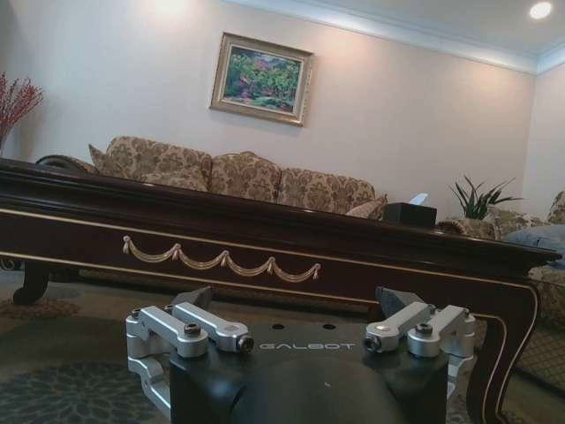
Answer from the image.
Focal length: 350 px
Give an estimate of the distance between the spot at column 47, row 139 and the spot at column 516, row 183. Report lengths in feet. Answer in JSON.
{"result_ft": 12.8}
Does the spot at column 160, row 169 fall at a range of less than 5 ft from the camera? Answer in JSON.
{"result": false}
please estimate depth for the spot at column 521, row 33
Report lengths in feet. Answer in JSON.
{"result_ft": 9.5}
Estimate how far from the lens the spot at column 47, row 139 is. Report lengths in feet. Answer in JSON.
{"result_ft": 8.4}
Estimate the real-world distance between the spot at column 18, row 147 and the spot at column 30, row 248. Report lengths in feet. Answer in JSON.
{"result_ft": 7.7}
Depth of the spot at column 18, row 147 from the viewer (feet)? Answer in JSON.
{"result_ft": 8.3}
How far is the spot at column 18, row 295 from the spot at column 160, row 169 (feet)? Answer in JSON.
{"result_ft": 4.1}
